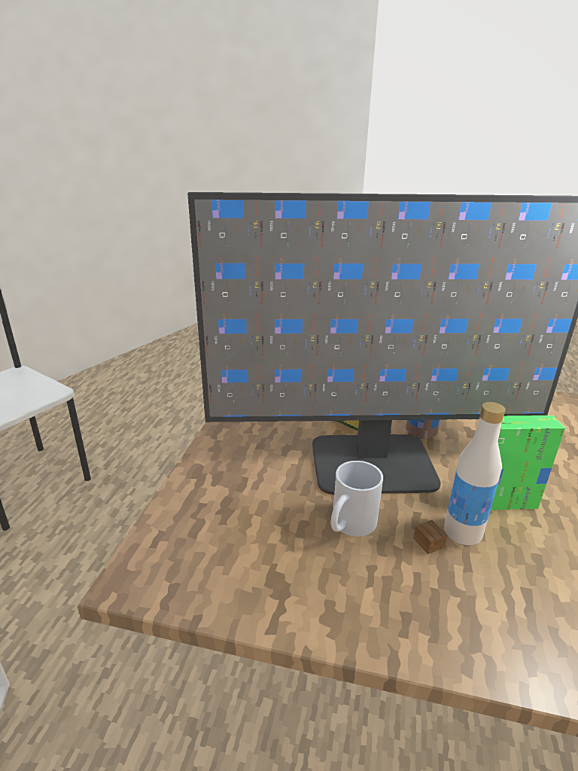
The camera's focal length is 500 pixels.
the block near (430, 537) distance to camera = 76 cm.
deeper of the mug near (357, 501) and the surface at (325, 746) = The surface at (325, 746).
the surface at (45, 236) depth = 279 cm.
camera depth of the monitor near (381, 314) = 80 cm.
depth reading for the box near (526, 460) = 80 cm.
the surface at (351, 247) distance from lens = 75 cm.
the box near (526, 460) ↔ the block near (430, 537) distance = 20 cm.
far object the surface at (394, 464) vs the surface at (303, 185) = The surface at (303, 185).
